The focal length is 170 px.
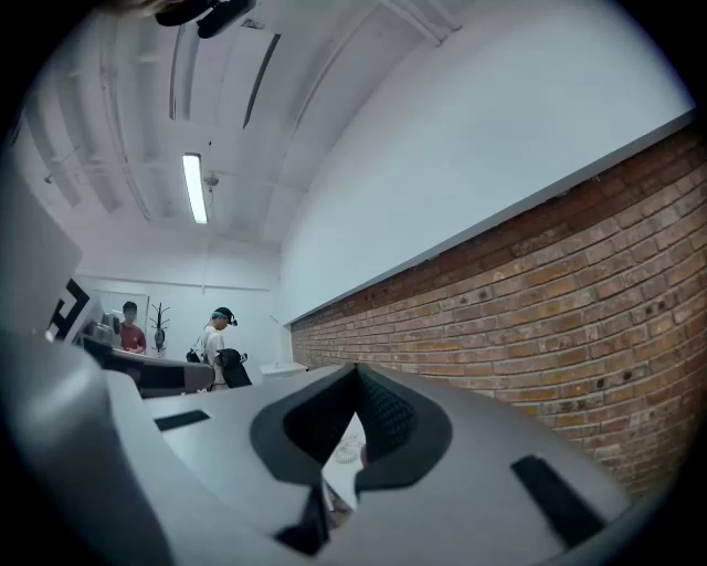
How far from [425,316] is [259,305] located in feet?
10.330

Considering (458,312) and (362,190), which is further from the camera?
(362,190)

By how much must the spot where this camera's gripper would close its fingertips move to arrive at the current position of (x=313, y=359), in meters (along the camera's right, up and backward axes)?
(-0.528, -0.931, -1.879)

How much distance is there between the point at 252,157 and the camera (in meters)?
1.579

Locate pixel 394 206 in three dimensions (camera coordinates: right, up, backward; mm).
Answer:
(207, 399, -814)

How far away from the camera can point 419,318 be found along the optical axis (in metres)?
0.822

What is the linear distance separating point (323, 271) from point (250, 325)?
2304 millimetres

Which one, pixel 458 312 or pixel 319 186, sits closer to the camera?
pixel 458 312

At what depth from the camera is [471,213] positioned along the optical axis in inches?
19.73

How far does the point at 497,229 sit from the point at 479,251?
0.115 metres

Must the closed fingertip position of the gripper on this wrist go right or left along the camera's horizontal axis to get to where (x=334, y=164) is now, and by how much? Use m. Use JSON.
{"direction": "left", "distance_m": 0.213}

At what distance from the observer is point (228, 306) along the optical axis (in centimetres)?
270.0

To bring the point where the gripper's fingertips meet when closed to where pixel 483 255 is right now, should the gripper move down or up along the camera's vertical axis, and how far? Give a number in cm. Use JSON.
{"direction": "up", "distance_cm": 16.2}

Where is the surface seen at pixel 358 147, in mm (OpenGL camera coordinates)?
(27, 1109, -1154)

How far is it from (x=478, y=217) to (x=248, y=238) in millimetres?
3900

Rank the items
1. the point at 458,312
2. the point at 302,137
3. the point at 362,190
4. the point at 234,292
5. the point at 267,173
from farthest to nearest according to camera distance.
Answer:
the point at 234,292 → the point at 267,173 → the point at 302,137 → the point at 362,190 → the point at 458,312

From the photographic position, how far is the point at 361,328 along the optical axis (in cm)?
121.3

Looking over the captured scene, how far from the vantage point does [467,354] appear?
595mm

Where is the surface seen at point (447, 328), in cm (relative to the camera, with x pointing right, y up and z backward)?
(42.1, -21.0, -68.8)

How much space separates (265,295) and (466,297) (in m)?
3.374

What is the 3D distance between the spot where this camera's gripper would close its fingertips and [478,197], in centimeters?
67.4

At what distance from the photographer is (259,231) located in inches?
119.09

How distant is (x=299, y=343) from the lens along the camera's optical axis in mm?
2471

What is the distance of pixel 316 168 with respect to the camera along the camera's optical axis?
1931 mm

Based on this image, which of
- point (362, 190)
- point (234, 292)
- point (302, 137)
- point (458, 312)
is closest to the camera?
point (458, 312)

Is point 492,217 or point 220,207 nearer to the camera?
point 492,217

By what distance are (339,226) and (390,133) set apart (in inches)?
29.95
